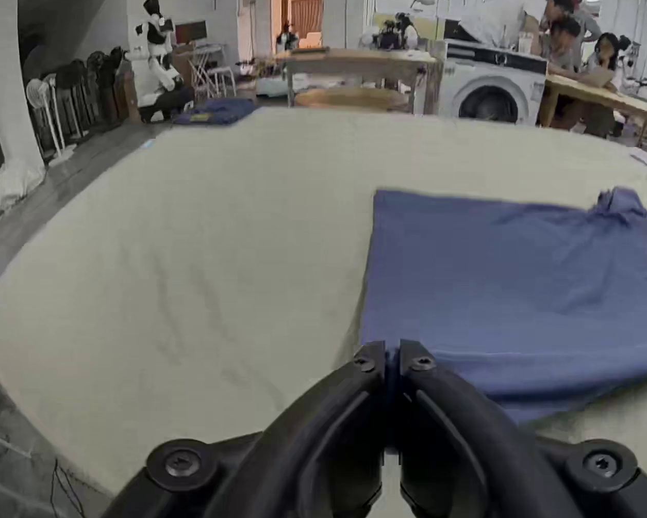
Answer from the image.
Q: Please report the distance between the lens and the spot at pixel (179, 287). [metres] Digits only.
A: 0.363
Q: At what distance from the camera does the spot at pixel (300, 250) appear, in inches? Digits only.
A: 15.9
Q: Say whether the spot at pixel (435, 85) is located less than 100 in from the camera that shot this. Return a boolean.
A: true
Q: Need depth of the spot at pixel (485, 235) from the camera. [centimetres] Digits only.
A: 39.3
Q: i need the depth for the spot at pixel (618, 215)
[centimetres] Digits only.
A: 35.5
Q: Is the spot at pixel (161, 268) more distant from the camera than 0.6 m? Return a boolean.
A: false
